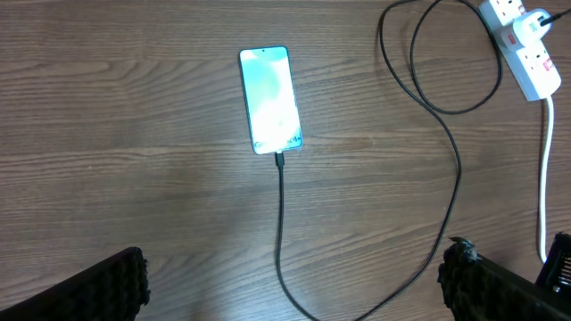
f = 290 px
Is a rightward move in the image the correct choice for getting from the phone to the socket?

Yes.

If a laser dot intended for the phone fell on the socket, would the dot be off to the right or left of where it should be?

Right.

